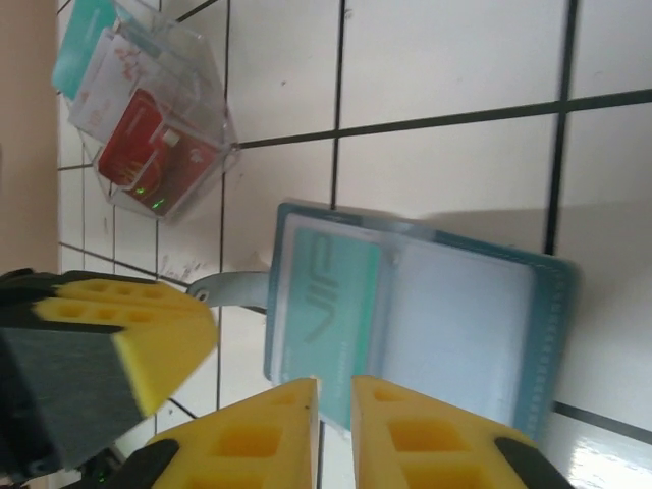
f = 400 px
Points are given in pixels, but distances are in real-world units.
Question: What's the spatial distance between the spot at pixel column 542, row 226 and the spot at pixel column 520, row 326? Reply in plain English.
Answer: Roughly 0.035 meters.

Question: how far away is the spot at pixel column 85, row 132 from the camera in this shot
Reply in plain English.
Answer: Looks like 0.291 meters.

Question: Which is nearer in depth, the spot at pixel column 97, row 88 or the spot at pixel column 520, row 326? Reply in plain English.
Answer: That's the spot at pixel column 520, row 326.

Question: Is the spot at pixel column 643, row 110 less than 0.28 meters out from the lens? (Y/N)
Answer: Y

